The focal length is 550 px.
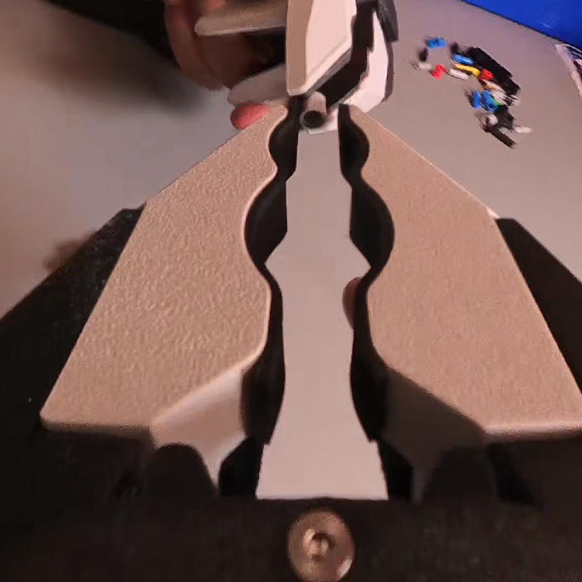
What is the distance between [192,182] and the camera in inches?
3.99

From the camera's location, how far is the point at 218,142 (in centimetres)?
27.1

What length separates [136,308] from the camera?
0.267ft

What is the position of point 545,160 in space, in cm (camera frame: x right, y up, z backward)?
(18.5, 9.6, -38.2)

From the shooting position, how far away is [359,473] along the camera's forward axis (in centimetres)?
21.5

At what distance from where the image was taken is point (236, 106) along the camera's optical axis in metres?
0.203

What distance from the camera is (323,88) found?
0.490ft

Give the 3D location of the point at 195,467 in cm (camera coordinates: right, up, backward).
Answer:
(-1.0, -1.7, -6.5)

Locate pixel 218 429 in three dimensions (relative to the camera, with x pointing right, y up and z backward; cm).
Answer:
(-0.9, -1.6, -7.6)

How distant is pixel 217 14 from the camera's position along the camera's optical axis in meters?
0.184

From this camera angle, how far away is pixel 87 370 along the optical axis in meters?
0.075

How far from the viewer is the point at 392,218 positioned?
9.3 cm
